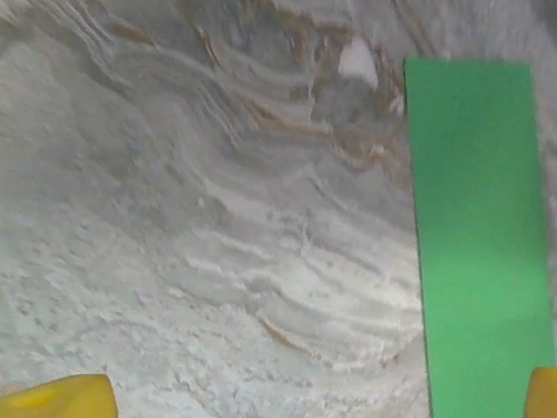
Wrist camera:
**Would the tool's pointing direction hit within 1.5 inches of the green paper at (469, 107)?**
no

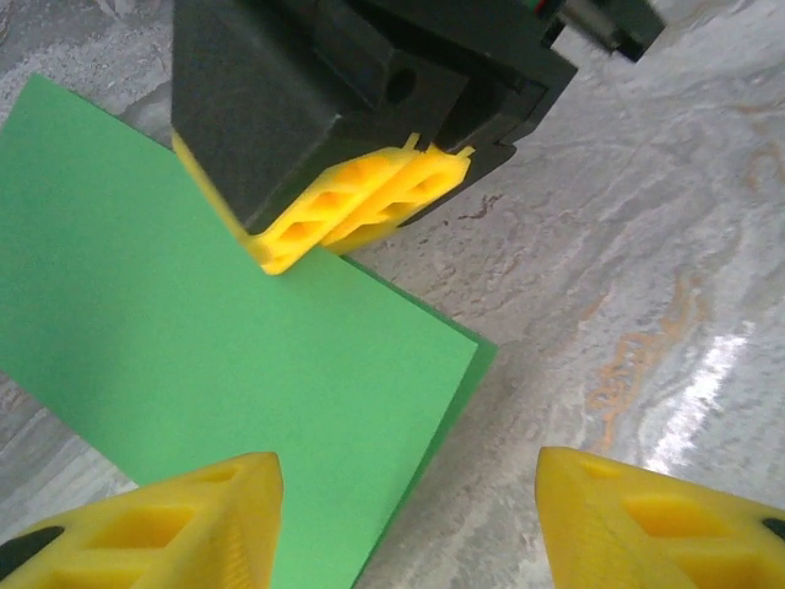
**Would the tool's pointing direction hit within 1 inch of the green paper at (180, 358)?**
no

